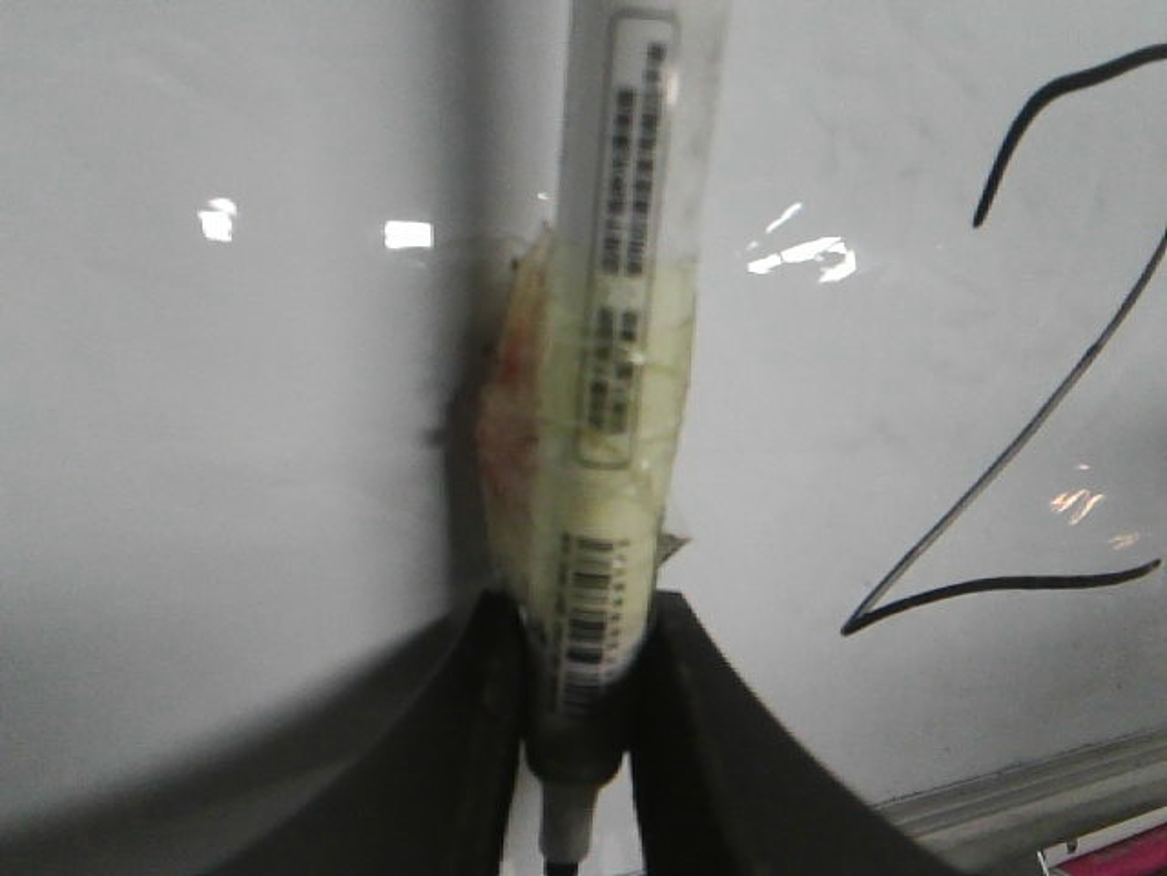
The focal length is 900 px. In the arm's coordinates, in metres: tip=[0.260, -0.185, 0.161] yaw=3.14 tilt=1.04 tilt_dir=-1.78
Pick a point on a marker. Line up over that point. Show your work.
Marker: pixel (611, 458)
Going straight down, the gripper lands at: (581, 657)
Error right in the image ≈ -0.011 m (as if seen from straight overhead; perspective puts the point's pixel right of the landing spot)
Error up in the image ≈ 0.004 m
Image right, in the arm's axes = (cos(yaw), sin(yaw)) = (cos(3.14), sin(3.14)) = (-1.000, 0.002)
Image up, in the arm's axes = (-sin(yaw), cos(yaw)) = (-0.002, -1.000)
Move = error right × image right + error up × image up = -0.011 × (-1.000, 0.002) + 0.004 × (-0.002, -1.000) = (0.011, -0.004) m
Target = tip + move = (0.260, -0.185) + (0.011, -0.004) = (0.271, -0.189) m
Distance to move = √(0.011² + (-0.004)²) = 0.012 m
Already lined up (within 0.02 m)? 0.012 < 0.02, so yes
